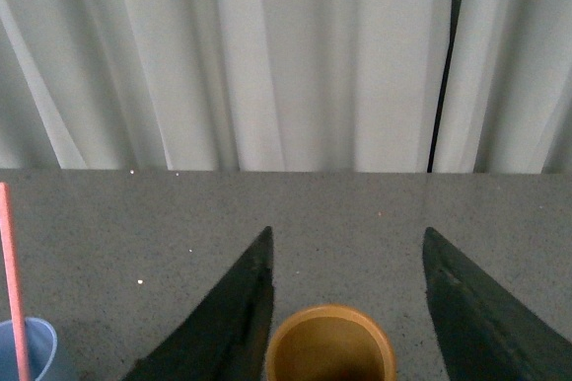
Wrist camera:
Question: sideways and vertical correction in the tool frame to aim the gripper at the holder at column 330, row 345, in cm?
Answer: right 1 cm, down 20 cm

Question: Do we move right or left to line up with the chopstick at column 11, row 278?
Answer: left

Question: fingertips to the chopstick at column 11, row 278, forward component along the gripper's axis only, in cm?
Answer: 13 cm

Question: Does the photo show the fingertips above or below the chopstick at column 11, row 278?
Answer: above

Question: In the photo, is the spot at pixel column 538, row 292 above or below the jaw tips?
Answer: below

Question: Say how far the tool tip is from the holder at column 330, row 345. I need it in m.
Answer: 0.23 m

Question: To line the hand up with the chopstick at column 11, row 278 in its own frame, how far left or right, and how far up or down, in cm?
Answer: left 23 cm, down 16 cm

